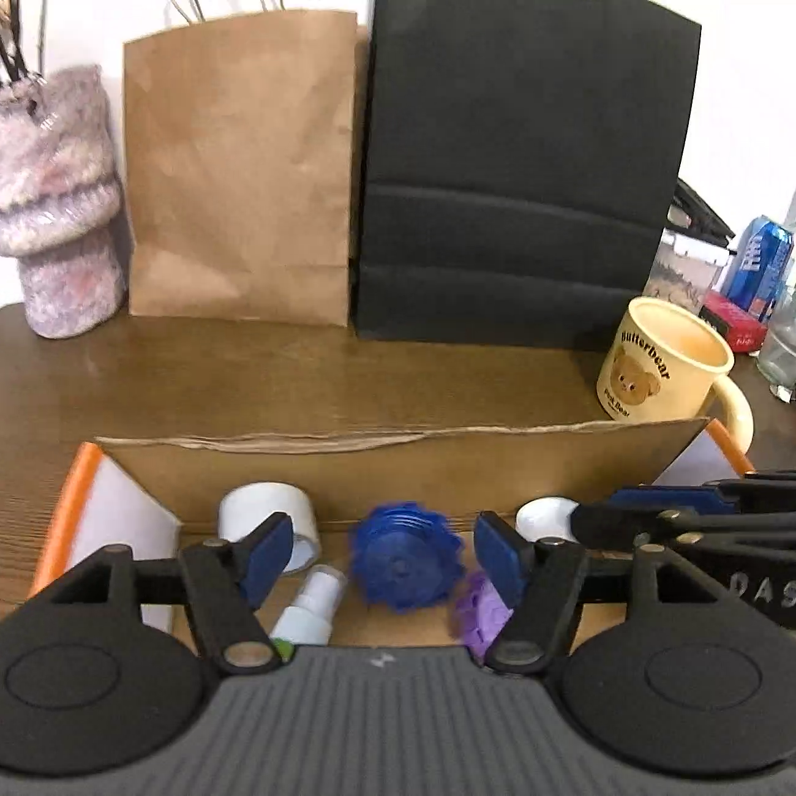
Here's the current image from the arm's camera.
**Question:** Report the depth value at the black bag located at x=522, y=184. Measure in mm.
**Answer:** 298 mm

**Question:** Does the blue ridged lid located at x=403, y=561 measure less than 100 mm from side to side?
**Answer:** yep

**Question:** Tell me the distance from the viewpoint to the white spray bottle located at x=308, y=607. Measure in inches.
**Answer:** 6.9 in

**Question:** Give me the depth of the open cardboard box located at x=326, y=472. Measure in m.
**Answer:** 0.204 m

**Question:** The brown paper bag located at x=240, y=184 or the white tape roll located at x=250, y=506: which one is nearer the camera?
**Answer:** the white tape roll

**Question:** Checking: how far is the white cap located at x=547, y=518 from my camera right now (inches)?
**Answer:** 8.9 in

